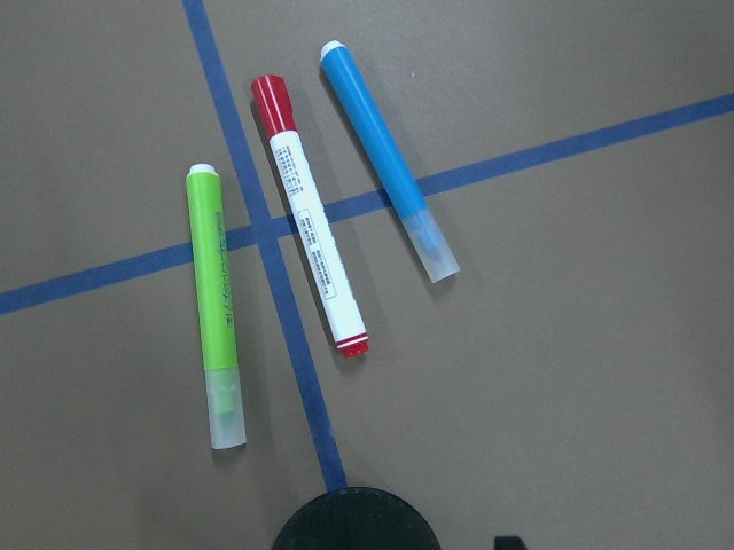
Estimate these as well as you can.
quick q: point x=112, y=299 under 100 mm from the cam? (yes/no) No.
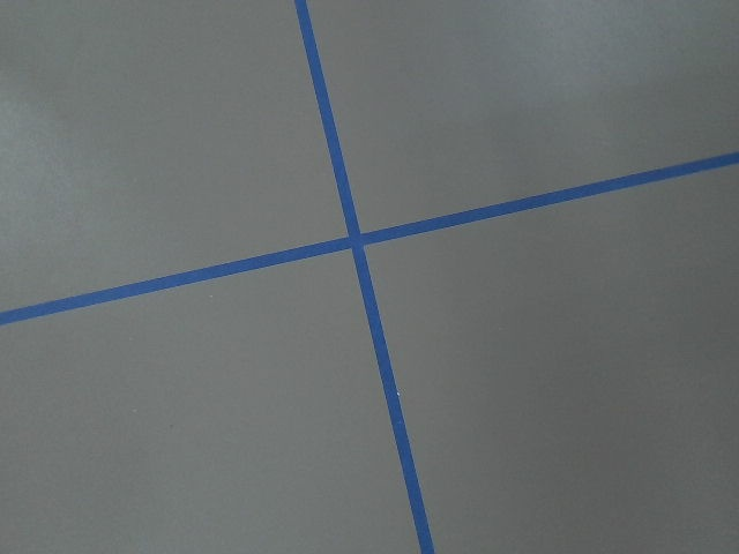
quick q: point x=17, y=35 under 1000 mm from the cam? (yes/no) Yes.
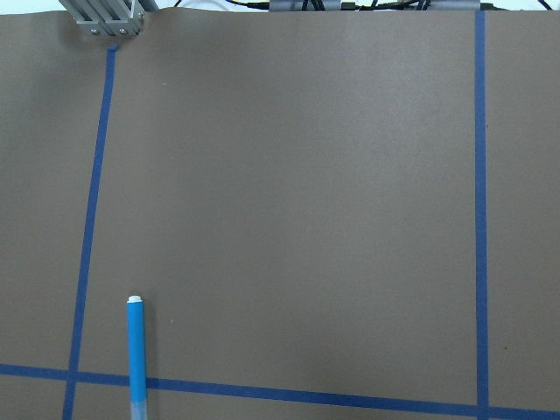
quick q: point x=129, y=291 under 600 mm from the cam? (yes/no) Yes.
